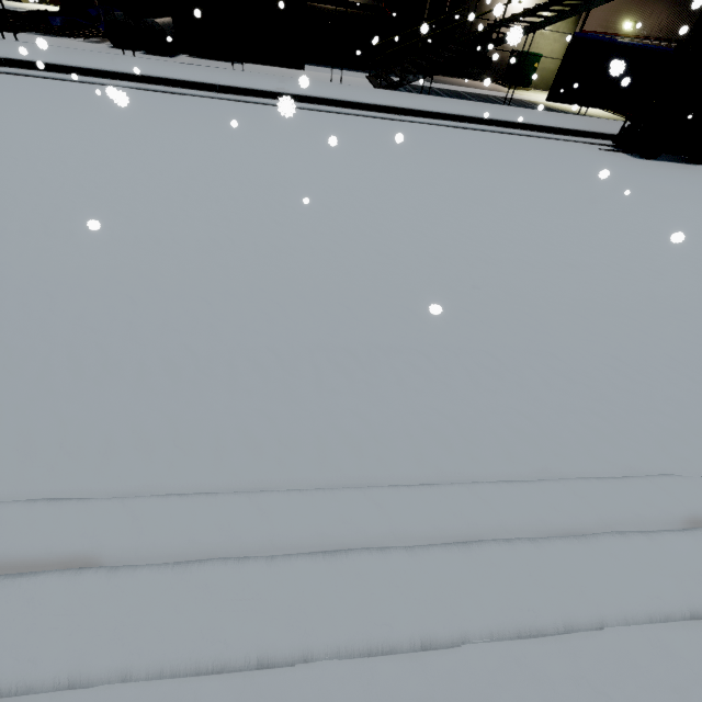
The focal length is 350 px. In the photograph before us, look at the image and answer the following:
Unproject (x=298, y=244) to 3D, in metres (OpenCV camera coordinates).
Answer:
(-0.62, -1.28, 4.20)

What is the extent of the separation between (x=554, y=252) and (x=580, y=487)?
372 cm

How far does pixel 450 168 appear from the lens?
7.18m

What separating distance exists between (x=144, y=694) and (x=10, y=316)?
2933mm

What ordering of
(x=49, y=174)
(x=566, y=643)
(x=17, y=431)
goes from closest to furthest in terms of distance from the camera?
(x=566, y=643) < (x=17, y=431) < (x=49, y=174)

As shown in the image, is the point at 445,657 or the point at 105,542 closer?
the point at 445,657

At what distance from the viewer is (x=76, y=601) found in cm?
138

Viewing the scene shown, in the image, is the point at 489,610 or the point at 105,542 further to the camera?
the point at 105,542

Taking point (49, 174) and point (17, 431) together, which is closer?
point (17, 431)

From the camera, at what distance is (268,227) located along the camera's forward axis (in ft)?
14.4

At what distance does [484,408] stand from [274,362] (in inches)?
65.8

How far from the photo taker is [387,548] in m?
1.65

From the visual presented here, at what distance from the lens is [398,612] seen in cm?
146

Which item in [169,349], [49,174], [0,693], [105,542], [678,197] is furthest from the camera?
[678,197]

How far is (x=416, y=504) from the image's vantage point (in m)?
2.03

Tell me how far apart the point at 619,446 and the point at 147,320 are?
383cm

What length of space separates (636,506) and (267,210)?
4.84 meters

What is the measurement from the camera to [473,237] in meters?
4.90

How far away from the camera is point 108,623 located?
1.33 m

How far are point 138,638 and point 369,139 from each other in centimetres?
902

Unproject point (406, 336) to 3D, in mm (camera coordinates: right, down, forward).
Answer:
(508, -136, 3219)

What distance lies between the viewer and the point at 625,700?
137cm

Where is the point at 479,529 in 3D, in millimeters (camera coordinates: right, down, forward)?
(724, 1002, 1973)
